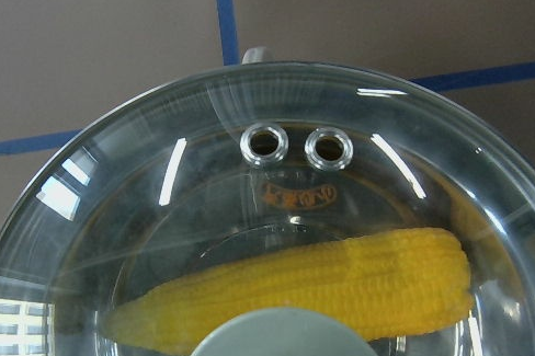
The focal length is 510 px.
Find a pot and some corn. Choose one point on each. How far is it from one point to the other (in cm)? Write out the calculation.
Pot: pixel (229, 164), depth ~ 23.7 cm
Corn: pixel (391, 284), depth ~ 22.5 cm
Offset across the image ~ 9.1 cm
Depth offset = 23.7 - 22.5 = 1.2 cm
Distance = sqrt(offset across the image**2 + depth offset**2) = sqrt(9.1**2 + 1.2**2) = 9.2 cm
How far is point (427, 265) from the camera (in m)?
0.225
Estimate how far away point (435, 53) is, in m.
0.310
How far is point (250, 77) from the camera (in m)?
0.193
